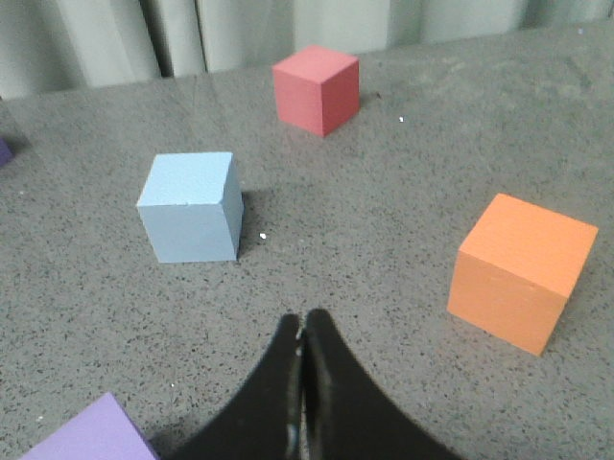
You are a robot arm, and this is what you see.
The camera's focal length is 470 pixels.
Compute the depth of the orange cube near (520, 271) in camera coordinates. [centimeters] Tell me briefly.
The orange cube near (520, 271) is at a depth of 25.5 centimeters.
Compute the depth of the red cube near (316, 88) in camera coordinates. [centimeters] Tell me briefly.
The red cube near (316, 88) is at a depth of 43.4 centimeters.
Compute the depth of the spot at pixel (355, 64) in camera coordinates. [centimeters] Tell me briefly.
The spot at pixel (355, 64) is at a depth of 45.7 centimeters.
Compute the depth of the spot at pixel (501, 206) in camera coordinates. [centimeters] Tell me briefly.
The spot at pixel (501, 206) is at a depth of 29.2 centimeters.
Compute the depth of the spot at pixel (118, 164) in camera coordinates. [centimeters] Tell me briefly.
The spot at pixel (118, 164) is at a depth of 46.1 centimeters.
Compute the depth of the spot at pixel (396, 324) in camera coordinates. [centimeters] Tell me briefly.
The spot at pixel (396, 324) is at a depth of 30.9 centimeters.
